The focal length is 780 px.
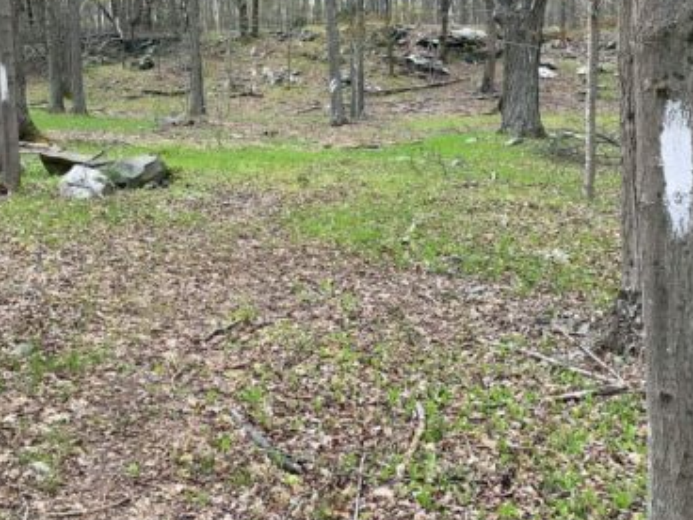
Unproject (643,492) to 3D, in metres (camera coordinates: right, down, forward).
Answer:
(1.84, 1.45, 5.04)

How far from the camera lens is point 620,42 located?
771cm

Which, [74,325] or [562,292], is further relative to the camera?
[562,292]

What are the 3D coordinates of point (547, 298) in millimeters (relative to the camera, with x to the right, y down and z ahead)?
(2147, 416, 8645)

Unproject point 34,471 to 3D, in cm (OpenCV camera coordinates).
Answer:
(-207, 141, 505)

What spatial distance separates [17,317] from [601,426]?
5.13 metres

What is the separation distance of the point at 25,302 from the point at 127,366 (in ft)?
5.39

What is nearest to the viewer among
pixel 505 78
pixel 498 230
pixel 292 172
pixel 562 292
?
pixel 562 292

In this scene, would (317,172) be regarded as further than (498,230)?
Yes

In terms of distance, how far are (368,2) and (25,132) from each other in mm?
33774

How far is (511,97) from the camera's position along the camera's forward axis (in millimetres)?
19703

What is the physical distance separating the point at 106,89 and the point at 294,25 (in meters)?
12.8

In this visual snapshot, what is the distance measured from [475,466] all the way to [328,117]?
21.5 meters

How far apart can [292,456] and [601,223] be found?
24.8ft

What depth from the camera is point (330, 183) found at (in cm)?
1414

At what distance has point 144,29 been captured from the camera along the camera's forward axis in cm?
3953

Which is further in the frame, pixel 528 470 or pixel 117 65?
pixel 117 65

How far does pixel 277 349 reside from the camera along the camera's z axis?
7052 mm

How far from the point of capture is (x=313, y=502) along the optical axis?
4968 millimetres

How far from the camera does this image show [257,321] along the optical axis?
7681 mm

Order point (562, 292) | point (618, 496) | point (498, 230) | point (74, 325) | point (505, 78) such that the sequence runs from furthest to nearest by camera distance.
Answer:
point (505, 78) > point (498, 230) > point (562, 292) > point (74, 325) > point (618, 496)

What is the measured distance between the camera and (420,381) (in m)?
6.58

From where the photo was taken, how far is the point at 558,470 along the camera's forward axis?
534cm
